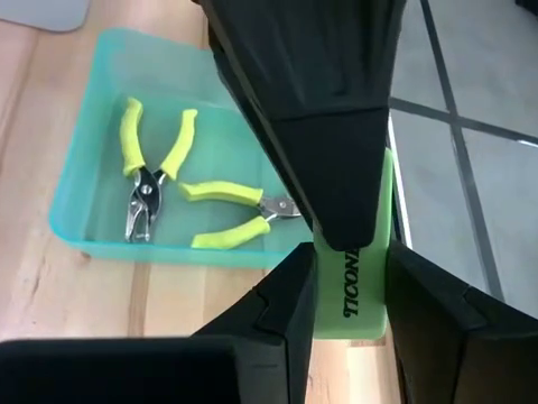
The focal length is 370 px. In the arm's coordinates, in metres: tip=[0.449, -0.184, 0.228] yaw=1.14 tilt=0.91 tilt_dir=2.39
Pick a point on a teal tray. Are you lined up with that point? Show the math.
Teal tray: at (77, 191)
Where the gripper would land if it went straight down: (355, 262)
Gap right in the picture ≈ -0.129 m
Gap up in the picture ≈ 0.096 m
Picture right, in the arm's axes = (cos(yaw), sin(yaw)) = (cos(1.14), sin(1.14)) = (0.418, 0.909)
Picture up, in the arm's axes = (-sin(yaw), cos(yaw)) = (-0.909, 0.418)
Move = gap right · picture right + gap up · picture up = -0.129 · (0.418, 0.909) + 0.096 · (-0.909, 0.418) = (-0.141, -0.077) m
Target = tip + move = (0.449, -0.184) + (-0.141, -0.077) = (0.308, -0.261) m
Length of the move = √((-0.141)² + (-0.077)²) = 0.161 m
Lined up (within 0.02 m)? 0.161 ≥ 0.02, so no
